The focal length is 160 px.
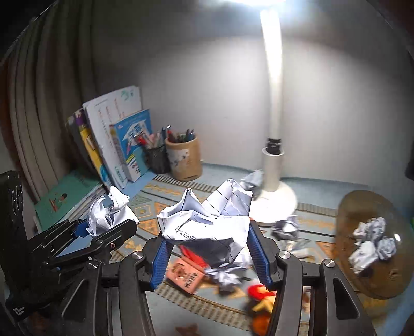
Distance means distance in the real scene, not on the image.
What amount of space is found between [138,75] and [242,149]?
443mm

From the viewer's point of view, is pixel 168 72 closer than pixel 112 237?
No

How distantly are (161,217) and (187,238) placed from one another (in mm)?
22

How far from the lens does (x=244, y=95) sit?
34.4cm

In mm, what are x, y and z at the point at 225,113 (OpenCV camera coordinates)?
(43, -186, 396)

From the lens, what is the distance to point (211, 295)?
0.214m

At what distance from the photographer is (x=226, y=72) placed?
1.071 ft

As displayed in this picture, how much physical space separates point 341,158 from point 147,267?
0.465 m

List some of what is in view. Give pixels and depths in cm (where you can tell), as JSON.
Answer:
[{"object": "larger crumpled lined sheet", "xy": [204, 222], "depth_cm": 10.9}, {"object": "white desk lamp", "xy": [273, 196], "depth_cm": 36.1}, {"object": "brown round bin", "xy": [346, 203]}, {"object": "orange card", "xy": [188, 277], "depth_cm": 22.2}]

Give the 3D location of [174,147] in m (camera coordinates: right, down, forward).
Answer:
(-0.090, -0.094, 0.413)

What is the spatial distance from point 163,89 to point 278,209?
468 millimetres

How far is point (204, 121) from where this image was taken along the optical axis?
1.434 ft

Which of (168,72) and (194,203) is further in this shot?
(168,72)

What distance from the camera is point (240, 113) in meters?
0.379

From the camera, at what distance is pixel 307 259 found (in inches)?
9.25

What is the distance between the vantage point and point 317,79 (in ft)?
0.783

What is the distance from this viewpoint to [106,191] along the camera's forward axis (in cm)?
45.9

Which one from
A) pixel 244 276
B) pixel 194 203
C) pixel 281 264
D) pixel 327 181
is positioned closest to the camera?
pixel 281 264
